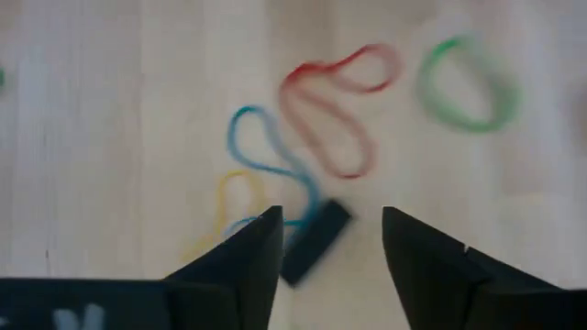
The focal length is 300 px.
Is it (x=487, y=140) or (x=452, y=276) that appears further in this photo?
(x=487, y=140)

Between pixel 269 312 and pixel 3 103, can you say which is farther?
pixel 3 103

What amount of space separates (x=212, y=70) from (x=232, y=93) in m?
0.023

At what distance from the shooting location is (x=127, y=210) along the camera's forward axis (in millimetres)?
202

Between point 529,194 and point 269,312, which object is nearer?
point 269,312

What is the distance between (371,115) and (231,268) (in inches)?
6.43

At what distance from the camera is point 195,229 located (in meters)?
0.198

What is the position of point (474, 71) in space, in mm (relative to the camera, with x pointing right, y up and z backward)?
(122, 66, -201)

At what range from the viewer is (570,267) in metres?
0.182

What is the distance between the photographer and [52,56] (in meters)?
0.220

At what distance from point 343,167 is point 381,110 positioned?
0.047 m

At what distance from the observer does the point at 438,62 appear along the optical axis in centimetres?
20.3

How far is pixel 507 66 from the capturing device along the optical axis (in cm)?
20.0

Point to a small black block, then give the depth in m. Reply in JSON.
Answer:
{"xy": [315, 240], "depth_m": 0.183}

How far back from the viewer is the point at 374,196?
0.194 metres

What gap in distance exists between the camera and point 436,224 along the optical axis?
7.47 inches

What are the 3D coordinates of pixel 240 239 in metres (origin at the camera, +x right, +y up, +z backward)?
(-0.014, -0.019, -0.077)

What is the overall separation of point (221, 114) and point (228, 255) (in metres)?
0.155
